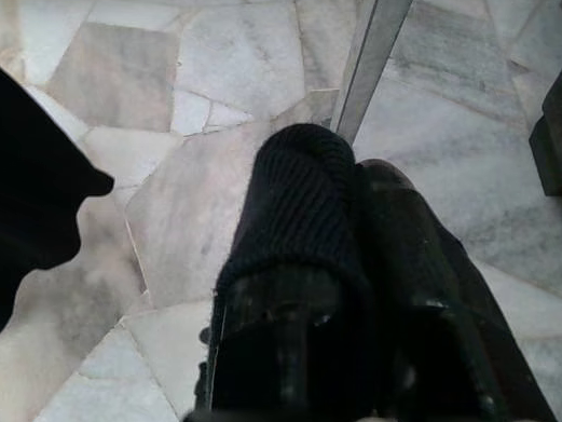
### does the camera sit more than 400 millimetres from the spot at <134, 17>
yes

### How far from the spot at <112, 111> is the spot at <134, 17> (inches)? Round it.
10 inches

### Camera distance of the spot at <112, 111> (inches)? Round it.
34 inches

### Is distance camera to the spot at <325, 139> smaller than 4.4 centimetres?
no

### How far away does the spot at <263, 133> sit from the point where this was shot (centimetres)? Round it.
85 centimetres

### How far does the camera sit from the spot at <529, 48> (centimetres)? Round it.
93 centimetres

